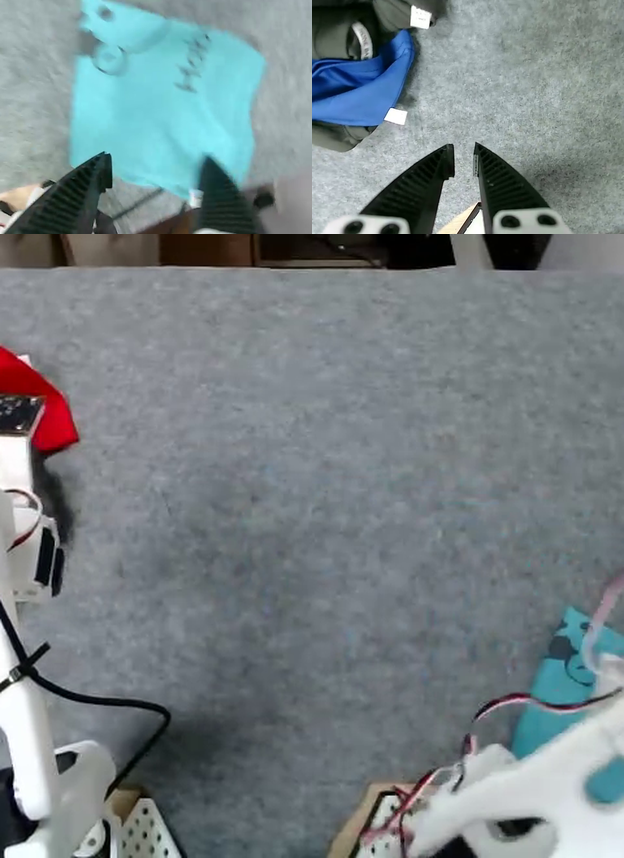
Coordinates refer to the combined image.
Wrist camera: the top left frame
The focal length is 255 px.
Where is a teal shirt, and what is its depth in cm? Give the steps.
Pixel: (162, 106)
Edges: (75, 78), (251, 128)
Span in the image = √((251 - 75)² + (128 - 78)²) = 183 px
Physical span ≈ 17.6 cm
Distance from the camera = focal length · physical span / span in the image = 255 · 17.6 / 183 = 24.5 cm
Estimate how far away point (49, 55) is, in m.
0.219
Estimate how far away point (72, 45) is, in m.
0.219
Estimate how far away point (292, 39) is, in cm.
23.9
